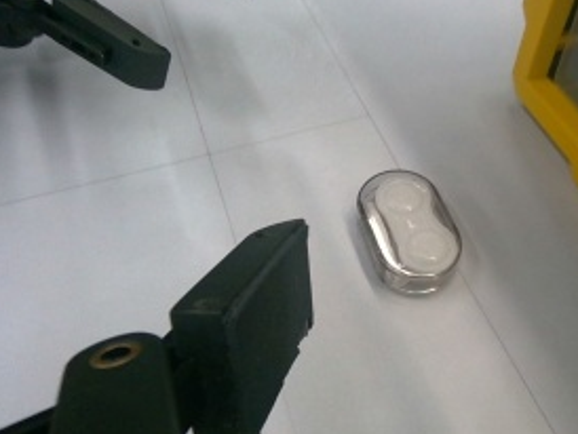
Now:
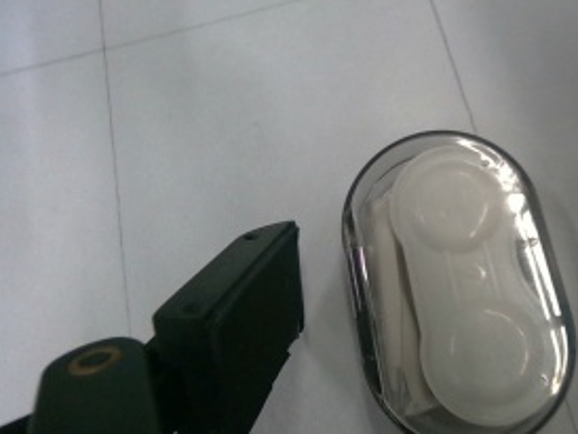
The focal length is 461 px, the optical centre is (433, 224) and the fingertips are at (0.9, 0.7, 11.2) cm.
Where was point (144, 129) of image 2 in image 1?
[238, 189]
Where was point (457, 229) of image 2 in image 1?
[406, 206]
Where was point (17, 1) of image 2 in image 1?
[157, 132]
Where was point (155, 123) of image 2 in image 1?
[243, 185]
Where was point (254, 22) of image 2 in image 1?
[289, 139]
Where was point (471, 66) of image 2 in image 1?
[399, 153]
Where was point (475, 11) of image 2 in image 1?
[398, 131]
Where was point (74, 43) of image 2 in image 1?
[192, 151]
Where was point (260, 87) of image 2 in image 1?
[297, 167]
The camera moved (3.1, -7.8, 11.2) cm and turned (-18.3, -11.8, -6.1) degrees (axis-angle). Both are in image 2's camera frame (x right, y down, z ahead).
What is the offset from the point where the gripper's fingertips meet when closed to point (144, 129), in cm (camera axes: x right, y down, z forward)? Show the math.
Same point in image 1: (238, 189)
Lens distortion: small
With the camera's turn undone = (238, 189) rotated by (18.3, 11.8, 6.1) degrees = (344, 22)
Parallax in x = 344 - 144 = 200 px
Pixels from centre = 344 - 433 = -89 px
Depth = (focal length * move right - pixels from centre * move ahead) / parallax = (461 * 3.1 - (-89) * 11.2) / 200 = (1429.1 - (-996.8)) / 200 = 2425.9 / 200 = 12.1 cm
Right of the camera = (x - centre x) * depth / focal length = (144 - 433) * 12.1 / 461 = -7.6 cm
Down from the camera = (y - centre y) * depth / focal length = (129 - 224) * 12.1 / 461 = -2.5 cm
From the fingertips = (right, down, depth) - fingertips = (-7.6, -2.5, 12.1) - (0.9, 0.7, 11.2) = (-8.5, -3.2, 0.9) cm
Would the fingertips close on that exact spot? no
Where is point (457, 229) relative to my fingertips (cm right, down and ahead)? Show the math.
Same point in image 1: (406, 206)
Lens distortion: small
With the camera's turn undone = (406, 206) rotated by (18.3, 11.8, 6.1) degrees = (514, 52)
Parallax in y = 52 - 229 = -177 px
Pixels from centre = 52 - 224 = -172 px
Depth = (focal length * move down - pixels from centre * move ahead) / parallax = (461 * (-7.8) - (-172) * 11.2) / (-177) = (-3595.8 - (-1926.4)) / (-177) = -1669.4 / (-177) = 9.4 cm
Right of the camera = (x - centre x) * depth / focal length = (457 - 433) * 9.4 / 461 = 0.5 cm
Down from the camera = (y - centre y) * depth / focal length = (229 - 224) * 9.4 / 461 = 0.1 cm
From the fingertips = (right, down, depth) - fingertips = (0.5, 0.1, 9.4) - (0.9, 0.7, 11.2) = (-0.4, -0.6, -1.8) cm
Would the fingertips close on that exact spot? maybe
